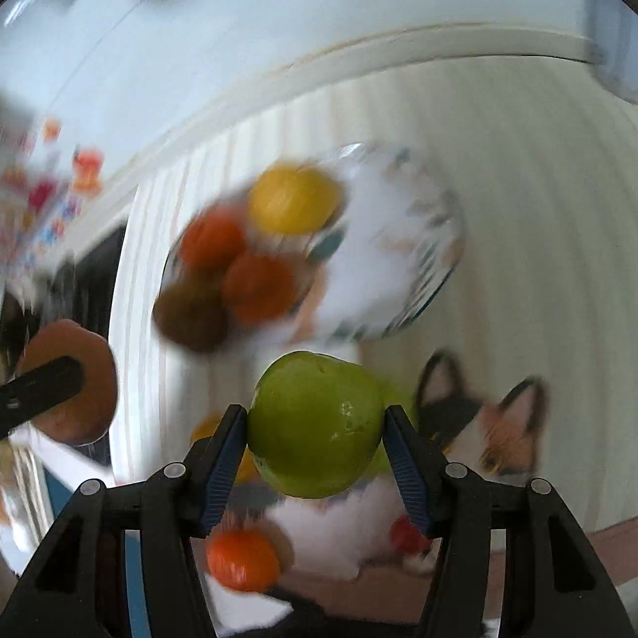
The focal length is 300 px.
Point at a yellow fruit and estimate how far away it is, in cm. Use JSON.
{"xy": [292, 200], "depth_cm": 18.4}
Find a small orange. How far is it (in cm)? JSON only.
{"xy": [243, 561], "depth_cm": 17.8}
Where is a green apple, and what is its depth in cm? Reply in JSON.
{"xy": [317, 408], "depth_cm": 9.8}
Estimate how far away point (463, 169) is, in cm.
19.3
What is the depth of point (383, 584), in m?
0.167
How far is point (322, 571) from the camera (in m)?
0.189
